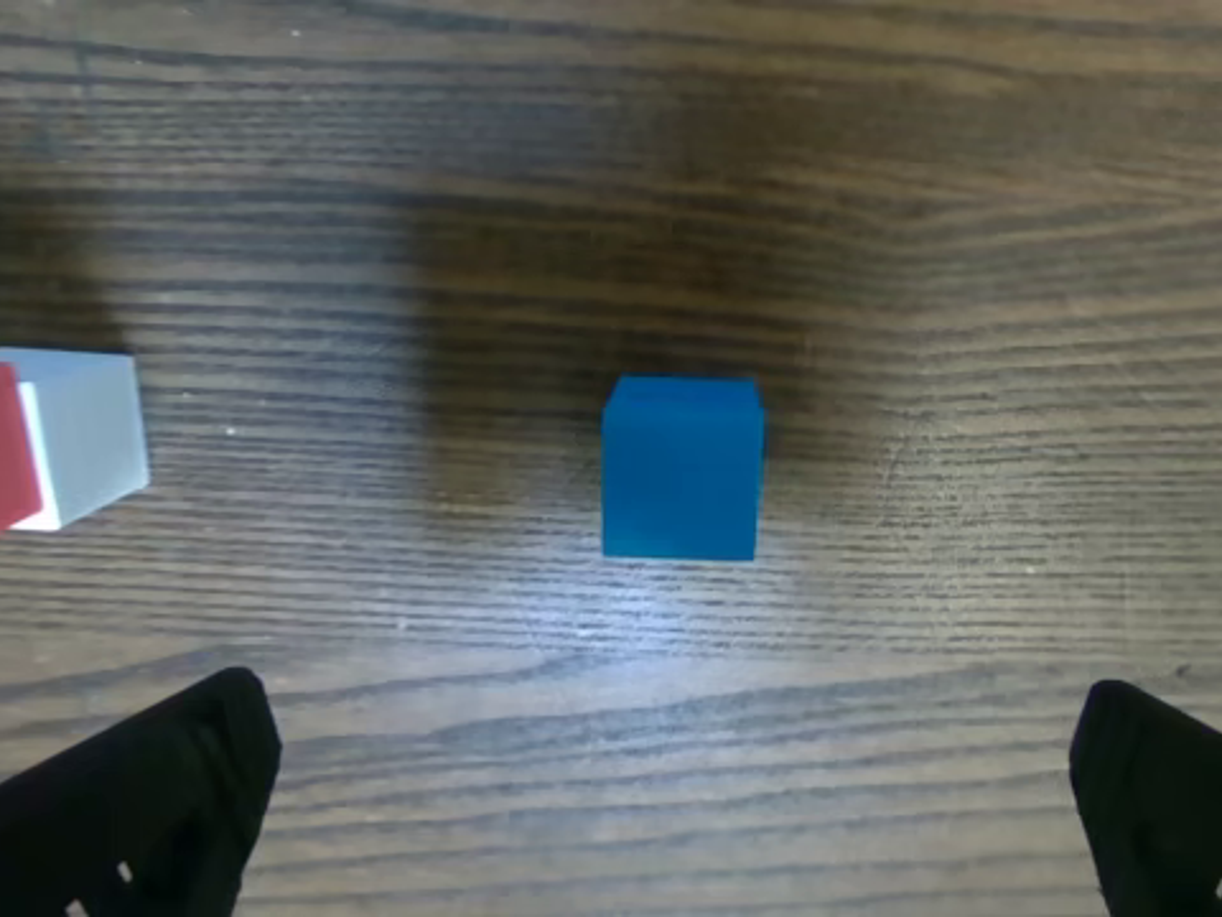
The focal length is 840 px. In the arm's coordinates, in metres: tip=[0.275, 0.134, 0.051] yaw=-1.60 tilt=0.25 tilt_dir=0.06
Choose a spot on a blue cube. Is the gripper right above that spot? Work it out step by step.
Blue cube: pixel (681, 421)
Where the gripper would land: (681, 537)
Gap right in the picture ≈ -0.001 m
Gap up in the picture ≈ 0.028 m
Picture right, in the arm's axes = (cos(yaw), sin(yaw)) = (cos(-1.60), sin(-1.60)) = (-0.029, -1.000)
Picture up, in the arm's axes = (-sin(yaw), cos(yaw)) = (1.000, -0.029)
Move = gap right · picture right + gap up · picture up = -0.001 · (-0.029, -1.000) + 0.028 · (1.000, -0.029) = (0.028, 0.000) m
Goal = tip + move = (0.275, 0.134) + (0.028, 0.000) = (0.303, 0.134) m
Distance to move = √(0.028² + 0.000²) = 0.028 m
Lined up (within 0.02 m)? 0.028 ≥ 0.02, so no
